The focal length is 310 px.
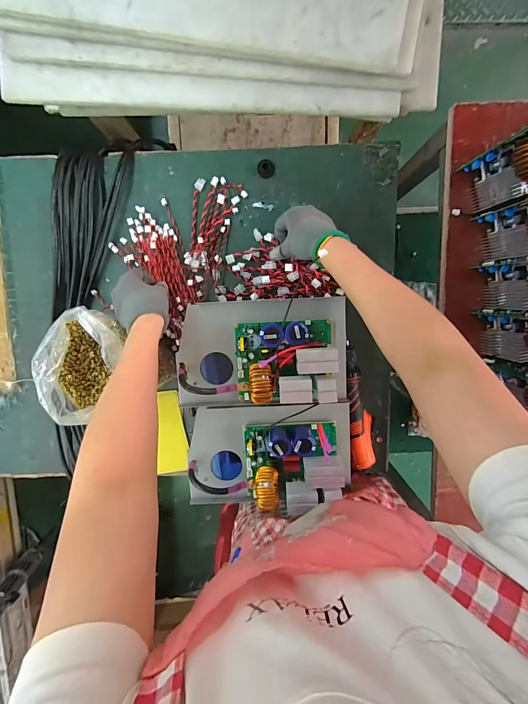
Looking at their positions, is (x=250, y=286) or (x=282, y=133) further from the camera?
(x=282, y=133)

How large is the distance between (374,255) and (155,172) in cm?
41.4

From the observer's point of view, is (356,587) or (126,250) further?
(126,250)

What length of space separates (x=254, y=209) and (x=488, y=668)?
58.5 cm

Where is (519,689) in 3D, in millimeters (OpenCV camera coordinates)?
(121, 160, 146)

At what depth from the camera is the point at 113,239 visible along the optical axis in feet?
1.839

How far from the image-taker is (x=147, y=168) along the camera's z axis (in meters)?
0.542

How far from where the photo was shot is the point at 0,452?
0.609m

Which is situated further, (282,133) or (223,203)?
(282,133)

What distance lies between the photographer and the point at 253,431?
504mm

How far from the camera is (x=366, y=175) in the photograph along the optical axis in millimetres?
533

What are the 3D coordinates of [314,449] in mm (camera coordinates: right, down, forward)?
(76, 147, 465)

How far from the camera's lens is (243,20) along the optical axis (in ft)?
1.365

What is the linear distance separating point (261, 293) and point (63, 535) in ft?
1.400

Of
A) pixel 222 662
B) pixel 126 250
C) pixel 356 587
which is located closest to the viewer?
pixel 222 662

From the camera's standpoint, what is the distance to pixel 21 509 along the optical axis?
0.712 meters

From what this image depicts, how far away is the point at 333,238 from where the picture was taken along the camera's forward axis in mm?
415

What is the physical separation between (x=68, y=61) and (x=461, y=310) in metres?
0.701

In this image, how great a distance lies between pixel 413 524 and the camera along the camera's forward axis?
0.249m

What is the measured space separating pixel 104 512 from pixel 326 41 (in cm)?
62.7

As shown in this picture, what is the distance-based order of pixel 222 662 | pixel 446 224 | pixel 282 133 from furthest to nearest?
pixel 282 133 > pixel 446 224 > pixel 222 662

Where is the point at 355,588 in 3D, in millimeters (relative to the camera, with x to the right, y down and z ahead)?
(67, 173, 226)

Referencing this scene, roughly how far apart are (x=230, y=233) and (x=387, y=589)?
0.529 metres
